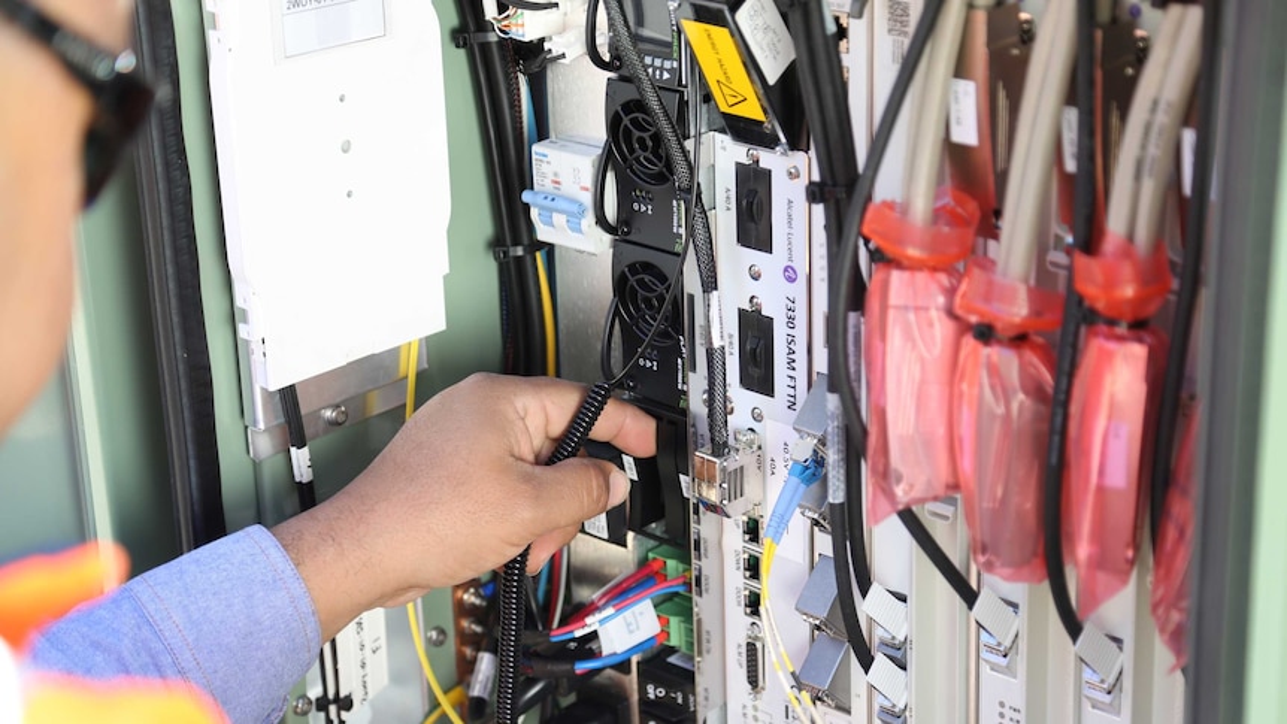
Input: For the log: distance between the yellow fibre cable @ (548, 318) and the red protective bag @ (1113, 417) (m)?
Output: 0.4
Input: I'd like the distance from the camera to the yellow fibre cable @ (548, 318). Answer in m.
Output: 1.4
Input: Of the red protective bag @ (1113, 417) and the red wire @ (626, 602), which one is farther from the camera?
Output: red wire
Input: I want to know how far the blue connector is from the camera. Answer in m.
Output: 1.3
